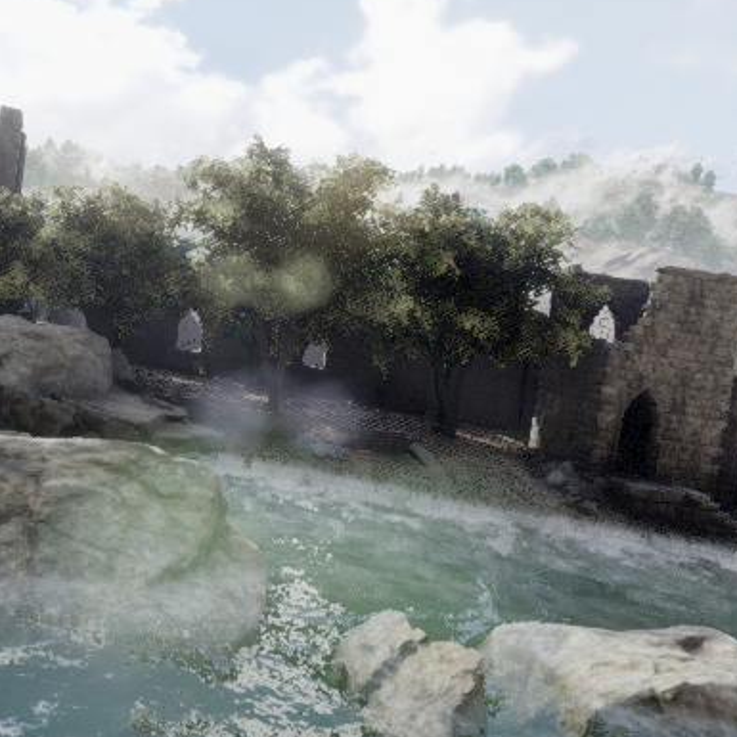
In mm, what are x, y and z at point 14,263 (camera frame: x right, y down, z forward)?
(-14712, -4354, 23271)

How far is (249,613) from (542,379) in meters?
27.0

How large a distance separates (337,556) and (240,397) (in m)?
13.7

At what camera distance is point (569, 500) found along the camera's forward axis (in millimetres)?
27115

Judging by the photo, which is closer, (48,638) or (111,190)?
(48,638)

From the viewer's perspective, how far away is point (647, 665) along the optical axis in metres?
12.4

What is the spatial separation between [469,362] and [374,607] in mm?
17372

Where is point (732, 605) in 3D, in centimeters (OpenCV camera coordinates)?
(1135, 753, 2217)

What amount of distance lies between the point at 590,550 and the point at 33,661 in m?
19.2

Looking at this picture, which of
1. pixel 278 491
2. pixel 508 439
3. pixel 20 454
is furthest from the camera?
pixel 508 439

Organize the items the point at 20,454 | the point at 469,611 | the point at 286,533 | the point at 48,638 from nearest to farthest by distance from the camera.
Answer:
1. the point at 48,638
2. the point at 20,454
3. the point at 469,611
4. the point at 286,533

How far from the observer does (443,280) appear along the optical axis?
93.8 ft

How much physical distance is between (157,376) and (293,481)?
13441 mm

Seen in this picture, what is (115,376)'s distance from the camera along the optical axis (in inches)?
926

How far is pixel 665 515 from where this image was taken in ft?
93.8

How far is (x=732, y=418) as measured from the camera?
32.8 metres

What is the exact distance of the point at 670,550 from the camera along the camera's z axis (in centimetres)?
2569

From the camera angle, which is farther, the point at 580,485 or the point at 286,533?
the point at 580,485

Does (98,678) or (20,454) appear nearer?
(98,678)

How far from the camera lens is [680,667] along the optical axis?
41.2 feet

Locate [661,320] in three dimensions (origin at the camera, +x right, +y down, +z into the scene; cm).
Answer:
(1304, -227, 3044)

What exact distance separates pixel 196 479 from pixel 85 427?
813cm

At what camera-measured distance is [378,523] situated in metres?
20.8
